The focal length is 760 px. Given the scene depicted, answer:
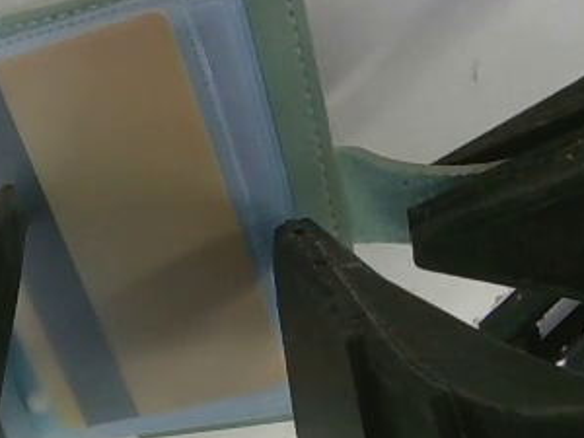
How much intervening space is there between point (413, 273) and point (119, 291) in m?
0.099

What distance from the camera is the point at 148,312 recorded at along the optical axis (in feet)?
0.523

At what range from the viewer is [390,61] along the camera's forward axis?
20.2 cm

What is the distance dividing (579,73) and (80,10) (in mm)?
156

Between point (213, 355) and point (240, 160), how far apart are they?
4.4 cm

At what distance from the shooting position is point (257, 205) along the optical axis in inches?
5.99

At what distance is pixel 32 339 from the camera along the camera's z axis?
16.0 centimetres

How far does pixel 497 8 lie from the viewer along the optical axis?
8.44 inches

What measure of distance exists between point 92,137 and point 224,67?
2.9cm

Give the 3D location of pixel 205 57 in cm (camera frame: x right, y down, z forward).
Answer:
(-1.6, -3.0, 14.0)

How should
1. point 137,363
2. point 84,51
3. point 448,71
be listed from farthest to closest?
point 448,71 > point 137,363 > point 84,51

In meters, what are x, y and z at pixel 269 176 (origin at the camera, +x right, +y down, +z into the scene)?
(-0.005, -0.008, 0.150)

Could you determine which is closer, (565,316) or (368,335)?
(368,335)

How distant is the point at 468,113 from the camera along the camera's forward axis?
220mm

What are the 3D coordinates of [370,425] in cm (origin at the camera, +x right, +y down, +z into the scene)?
(0.8, 2.1, 8.4)

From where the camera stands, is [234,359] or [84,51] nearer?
[84,51]

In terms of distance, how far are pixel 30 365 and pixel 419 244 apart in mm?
86

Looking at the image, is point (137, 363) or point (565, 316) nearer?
point (137, 363)

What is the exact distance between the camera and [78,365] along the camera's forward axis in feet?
0.536

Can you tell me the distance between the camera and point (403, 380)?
0.249 ft

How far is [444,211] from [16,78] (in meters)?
0.082

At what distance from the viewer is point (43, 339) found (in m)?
0.161

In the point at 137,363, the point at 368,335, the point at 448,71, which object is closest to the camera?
the point at 368,335
